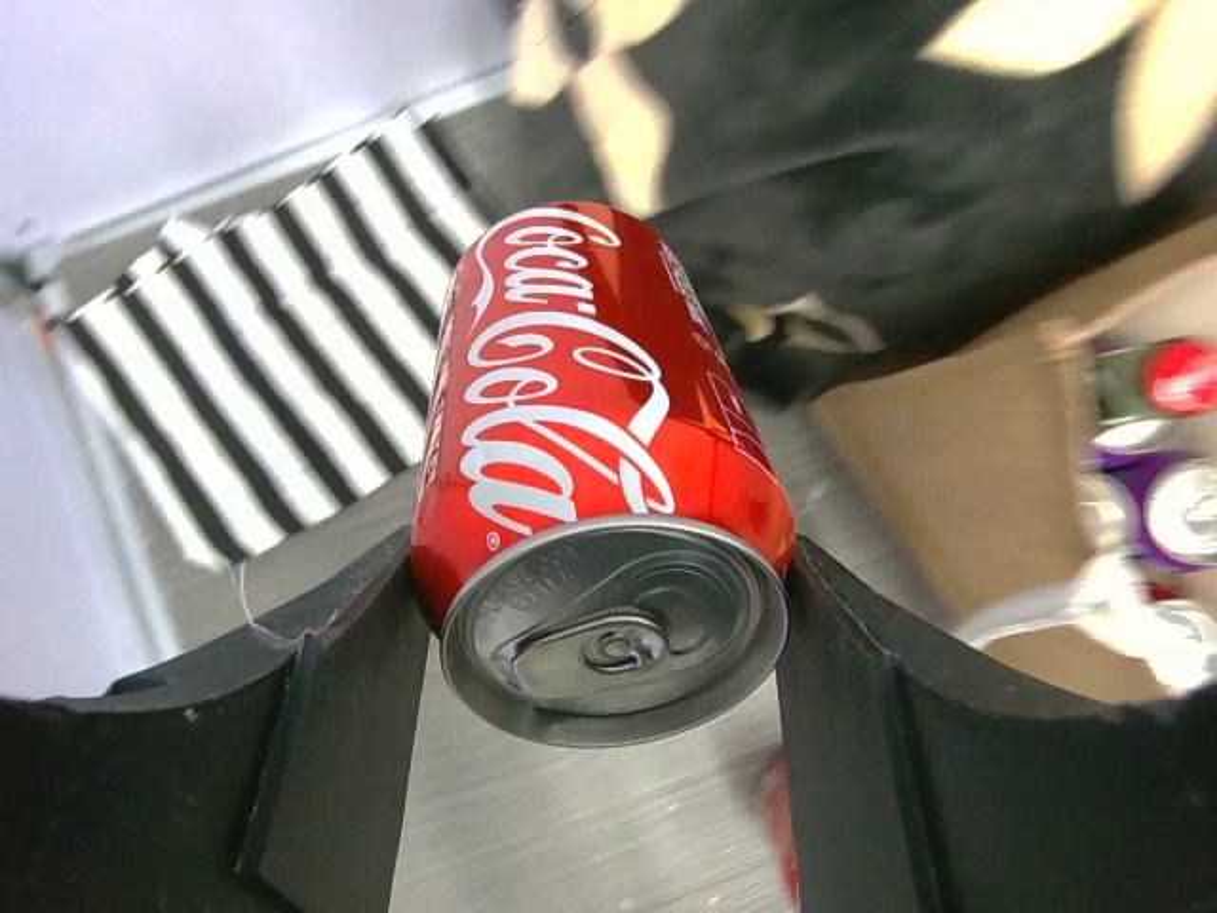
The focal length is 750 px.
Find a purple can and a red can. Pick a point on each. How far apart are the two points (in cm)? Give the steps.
Purple can: pixel (1172, 484), depth ~ 37.5 cm
Red can: pixel (601, 552), depth ~ 10.3 cm
Offset across the image ~ 28.8 cm
Depth offset = 37.5 - 10.3 = 27.2 cm
Total distance = sqrt(offset across the image**2 + depth offset**2) = sqrt(28.8**2 + 27.2**2) = 39.6 cm
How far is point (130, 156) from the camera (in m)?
0.472
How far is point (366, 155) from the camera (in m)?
0.508
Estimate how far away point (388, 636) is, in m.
0.112
